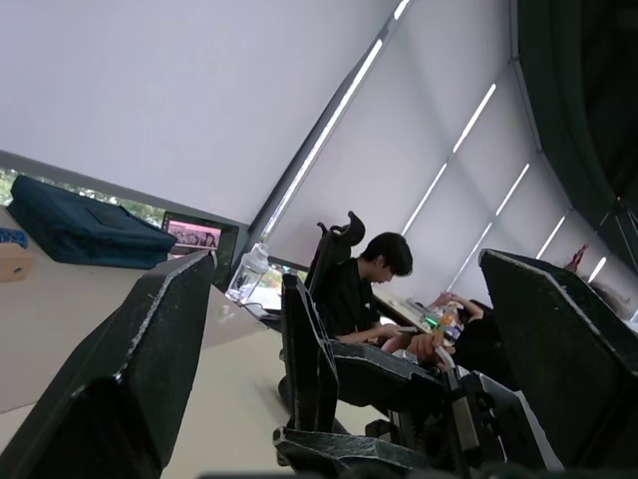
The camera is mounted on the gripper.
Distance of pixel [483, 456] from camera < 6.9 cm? no
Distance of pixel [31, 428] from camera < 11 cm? yes
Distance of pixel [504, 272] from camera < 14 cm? yes
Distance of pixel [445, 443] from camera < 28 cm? yes
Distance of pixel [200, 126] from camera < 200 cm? yes
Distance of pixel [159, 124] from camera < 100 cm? yes
